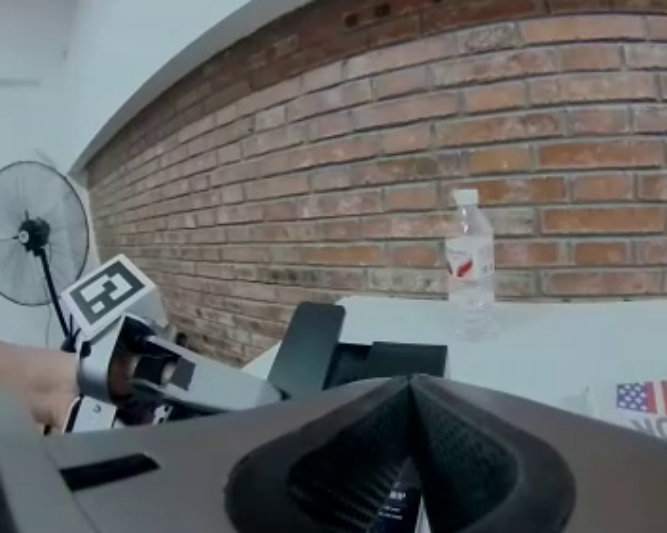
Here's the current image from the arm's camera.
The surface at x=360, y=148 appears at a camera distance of five hundred eighty-two millimetres.
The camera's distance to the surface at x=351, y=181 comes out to six hundred fifteen millimetres.
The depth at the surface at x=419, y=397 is ninety-eight millimetres.
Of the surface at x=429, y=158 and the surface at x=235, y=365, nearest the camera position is the surface at x=429, y=158.
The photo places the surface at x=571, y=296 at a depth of four hundred thirteen millimetres.
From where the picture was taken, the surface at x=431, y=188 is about five hundred eighteen millimetres away.
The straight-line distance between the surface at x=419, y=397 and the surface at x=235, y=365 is one thousand one hundred fifty-five millimetres.
